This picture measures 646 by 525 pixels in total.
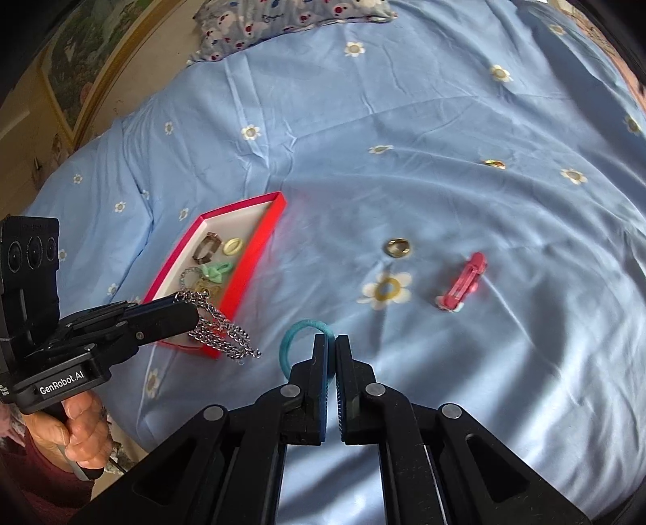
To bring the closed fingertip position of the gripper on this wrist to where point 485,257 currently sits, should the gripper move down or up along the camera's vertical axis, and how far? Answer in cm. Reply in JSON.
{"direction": "up", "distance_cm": 5.4}

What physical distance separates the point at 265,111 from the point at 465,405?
0.656 metres

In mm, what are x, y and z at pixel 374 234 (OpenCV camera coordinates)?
(52, -48, 274)

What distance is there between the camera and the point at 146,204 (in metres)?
0.719

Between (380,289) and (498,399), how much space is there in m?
0.139

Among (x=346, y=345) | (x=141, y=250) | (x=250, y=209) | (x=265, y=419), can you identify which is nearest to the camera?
(x=265, y=419)

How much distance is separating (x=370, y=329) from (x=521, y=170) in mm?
296

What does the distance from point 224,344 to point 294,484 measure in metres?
0.108

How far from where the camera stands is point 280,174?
51.2 centimetres

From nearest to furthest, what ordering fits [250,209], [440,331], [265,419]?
[265,419] → [440,331] → [250,209]

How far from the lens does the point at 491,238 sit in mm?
201

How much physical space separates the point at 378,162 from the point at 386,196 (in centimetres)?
10.9

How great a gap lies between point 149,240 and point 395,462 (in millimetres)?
933

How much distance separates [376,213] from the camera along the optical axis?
0.295 metres

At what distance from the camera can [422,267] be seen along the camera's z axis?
8.57 inches

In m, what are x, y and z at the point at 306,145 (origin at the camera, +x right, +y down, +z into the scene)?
(-0.048, -0.292, 0.497)

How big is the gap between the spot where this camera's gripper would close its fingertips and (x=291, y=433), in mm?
67

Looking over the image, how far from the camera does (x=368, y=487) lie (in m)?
0.106

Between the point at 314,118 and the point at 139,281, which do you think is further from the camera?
the point at 139,281

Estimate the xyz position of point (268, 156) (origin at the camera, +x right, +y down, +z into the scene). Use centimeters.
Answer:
(-14.1, -28.5, 53.0)

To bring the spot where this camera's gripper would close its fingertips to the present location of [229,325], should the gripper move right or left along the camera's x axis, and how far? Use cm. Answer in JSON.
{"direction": "left", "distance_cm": 6.7}

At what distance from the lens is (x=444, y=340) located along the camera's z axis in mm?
161

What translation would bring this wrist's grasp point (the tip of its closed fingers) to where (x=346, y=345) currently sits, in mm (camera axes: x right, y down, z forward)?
(7, -6, -20)

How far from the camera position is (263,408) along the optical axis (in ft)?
0.220

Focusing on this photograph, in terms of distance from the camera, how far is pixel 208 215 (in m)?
0.465

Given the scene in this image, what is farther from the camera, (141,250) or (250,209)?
(141,250)

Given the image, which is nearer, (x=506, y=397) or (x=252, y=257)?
(x=506, y=397)
